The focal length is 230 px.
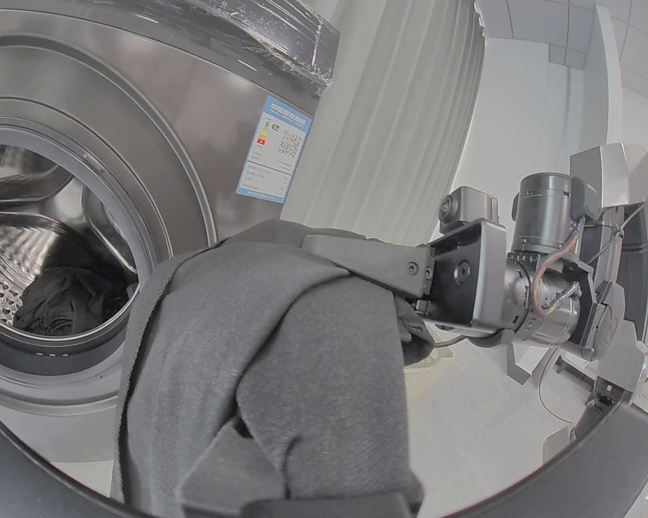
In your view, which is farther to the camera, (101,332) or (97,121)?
(101,332)

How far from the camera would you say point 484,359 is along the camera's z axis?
55.17 inches

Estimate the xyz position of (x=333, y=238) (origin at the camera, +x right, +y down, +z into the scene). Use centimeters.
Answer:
(0.5, -1.1, 12.7)

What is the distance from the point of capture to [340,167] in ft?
3.026

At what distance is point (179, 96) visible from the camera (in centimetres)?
14.1

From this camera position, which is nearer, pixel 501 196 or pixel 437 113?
pixel 437 113

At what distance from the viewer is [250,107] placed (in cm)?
18.7

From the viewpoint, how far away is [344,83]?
2.354ft

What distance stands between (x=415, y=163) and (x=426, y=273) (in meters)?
1.467

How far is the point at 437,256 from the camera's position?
0.407 feet

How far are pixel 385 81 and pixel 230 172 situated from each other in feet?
3.330

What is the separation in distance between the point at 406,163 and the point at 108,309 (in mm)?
1464

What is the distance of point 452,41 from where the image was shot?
3.541ft

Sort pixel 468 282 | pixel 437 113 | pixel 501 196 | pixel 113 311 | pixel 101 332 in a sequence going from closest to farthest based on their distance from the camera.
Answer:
pixel 468 282 < pixel 101 332 < pixel 113 311 < pixel 437 113 < pixel 501 196

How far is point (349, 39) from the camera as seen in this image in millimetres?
628

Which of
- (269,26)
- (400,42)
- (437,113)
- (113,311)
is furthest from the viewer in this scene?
(437,113)

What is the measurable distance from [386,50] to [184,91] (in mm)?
1054

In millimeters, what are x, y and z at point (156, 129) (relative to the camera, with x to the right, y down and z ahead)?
(-141, -108, 146)

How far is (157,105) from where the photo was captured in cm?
13.4

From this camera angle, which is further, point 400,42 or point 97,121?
point 400,42

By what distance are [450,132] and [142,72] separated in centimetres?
204.4

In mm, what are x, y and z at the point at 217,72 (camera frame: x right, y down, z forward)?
(-91, -164, 149)

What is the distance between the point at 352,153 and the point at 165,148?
0.882 m
